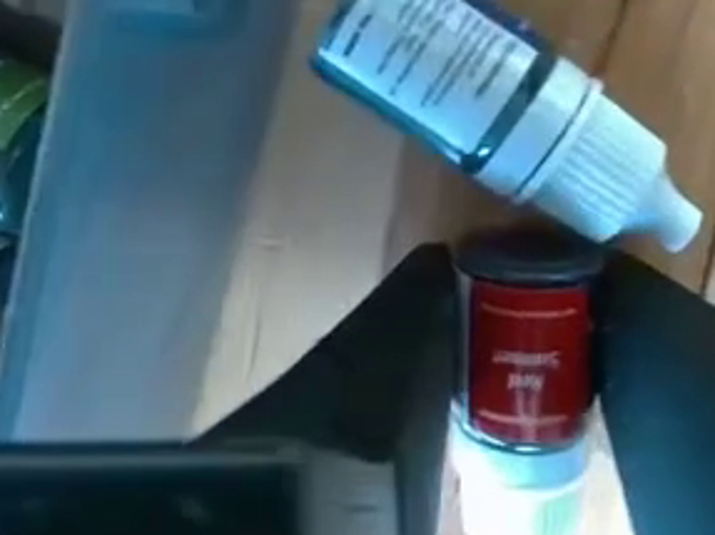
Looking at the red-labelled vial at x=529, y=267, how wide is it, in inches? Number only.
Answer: 0.5
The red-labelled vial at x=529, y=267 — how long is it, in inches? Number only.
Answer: 1.0
